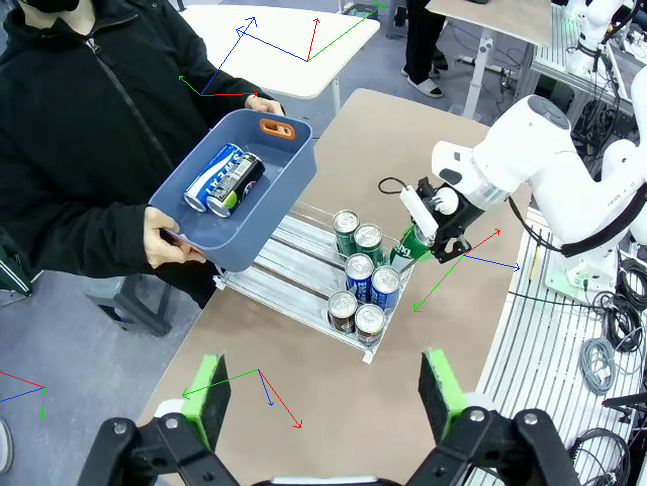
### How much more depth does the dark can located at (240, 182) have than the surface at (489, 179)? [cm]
14.0cm.

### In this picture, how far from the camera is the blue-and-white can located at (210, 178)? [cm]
59.5cm.

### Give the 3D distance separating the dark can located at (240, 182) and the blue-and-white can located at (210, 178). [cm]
5.3cm.

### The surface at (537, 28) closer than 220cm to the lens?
Yes.

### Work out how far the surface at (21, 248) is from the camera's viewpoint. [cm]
46.9cm.

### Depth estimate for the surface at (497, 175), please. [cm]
45.1cm.

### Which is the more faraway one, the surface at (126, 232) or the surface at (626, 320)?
The surface at (626, 320).

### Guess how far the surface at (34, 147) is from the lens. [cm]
44.1cm.

